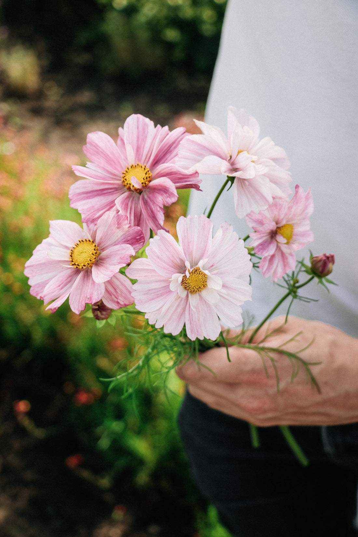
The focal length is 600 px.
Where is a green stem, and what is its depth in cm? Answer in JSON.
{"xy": [276, 307], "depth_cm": 41.6}
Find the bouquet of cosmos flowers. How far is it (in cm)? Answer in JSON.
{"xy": [172, 265], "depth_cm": 33.5}
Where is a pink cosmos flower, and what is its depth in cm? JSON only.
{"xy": [132, 174], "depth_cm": 35.2}
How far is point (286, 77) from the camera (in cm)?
50.3
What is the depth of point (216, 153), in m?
0.349
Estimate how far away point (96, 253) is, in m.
0.347
